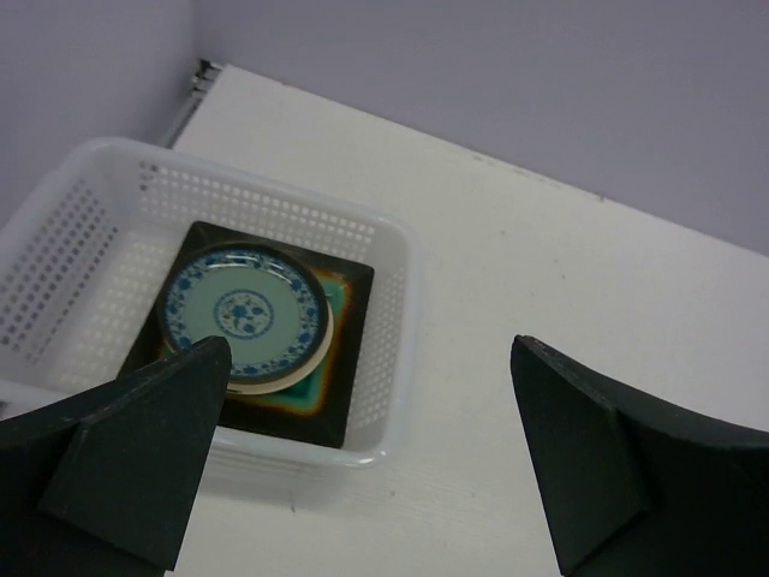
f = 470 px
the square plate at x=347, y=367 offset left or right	0.03 metres left
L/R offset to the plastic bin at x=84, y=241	0.28 metres left
